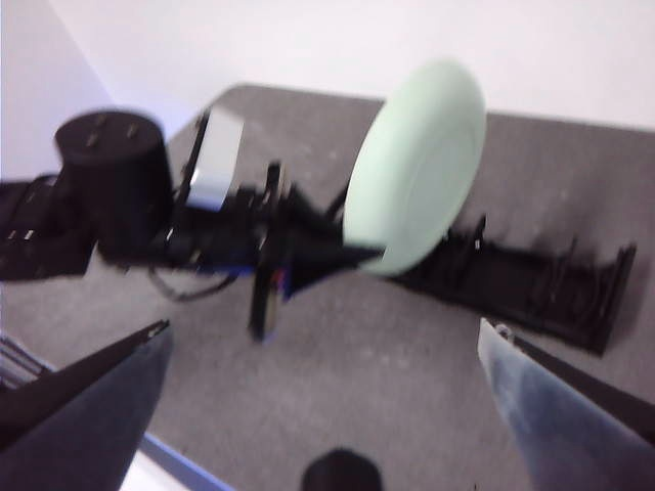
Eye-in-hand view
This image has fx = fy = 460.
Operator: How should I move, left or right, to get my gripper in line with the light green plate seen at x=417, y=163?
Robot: Right
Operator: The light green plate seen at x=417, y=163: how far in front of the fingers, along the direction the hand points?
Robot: Around 26.7 cm
